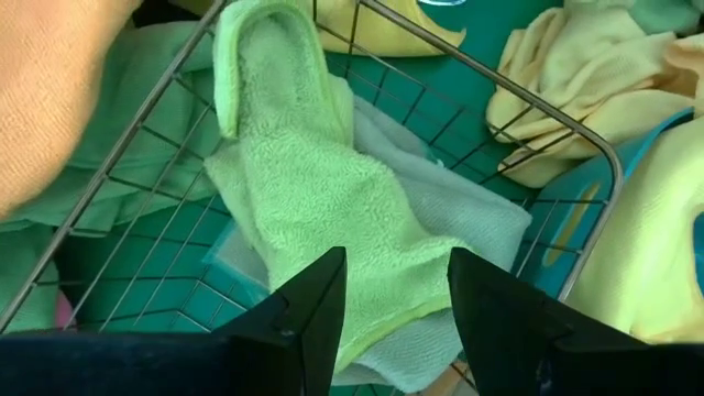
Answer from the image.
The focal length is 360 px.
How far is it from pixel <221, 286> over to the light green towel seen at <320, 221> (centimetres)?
The straight-line distance between pixel <221, 286> and the light green towel seen at <320, 221> is 15.1 cm.
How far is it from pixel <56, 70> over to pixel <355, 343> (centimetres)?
The straight-line distance between pixel <56, 70> and pixel <355, 343> is 19.6 cm.
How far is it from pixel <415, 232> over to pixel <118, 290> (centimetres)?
The straight-line distance between pixel <415, 232> and pixel <118, 290> is 24.2 cm.
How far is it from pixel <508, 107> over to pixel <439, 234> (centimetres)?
The straight-line distance between pixel <508, 107> and pixel <439, 234> is 15.3 cm.
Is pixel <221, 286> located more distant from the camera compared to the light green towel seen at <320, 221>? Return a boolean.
True
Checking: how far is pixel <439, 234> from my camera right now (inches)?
In this image, the depth of pixel <439, 234> is roughly 7.7 in.
